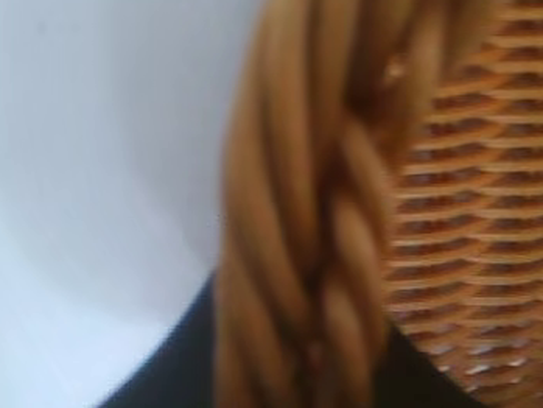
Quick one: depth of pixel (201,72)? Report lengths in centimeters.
Pixel (201,72) sits about 18.4 centimeters away.

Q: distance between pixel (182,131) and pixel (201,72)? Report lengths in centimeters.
Around 1.5 centimeters.

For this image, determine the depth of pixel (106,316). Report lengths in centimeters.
Estimated at 20.4 centimeters.

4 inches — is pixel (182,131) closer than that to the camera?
no

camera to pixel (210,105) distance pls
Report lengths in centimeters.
Depth: 18.8 centimeters.

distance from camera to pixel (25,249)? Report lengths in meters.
Looks like 0.190 meters.

